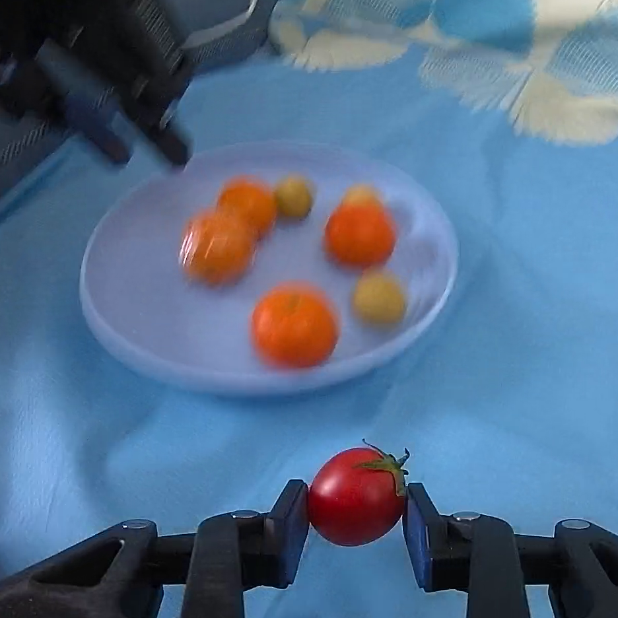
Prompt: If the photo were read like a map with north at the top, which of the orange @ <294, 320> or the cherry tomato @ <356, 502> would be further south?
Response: The cherry tomato.

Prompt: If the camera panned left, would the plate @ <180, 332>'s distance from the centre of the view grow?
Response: No.

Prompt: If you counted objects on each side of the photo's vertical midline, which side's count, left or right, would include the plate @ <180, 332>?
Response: Left.

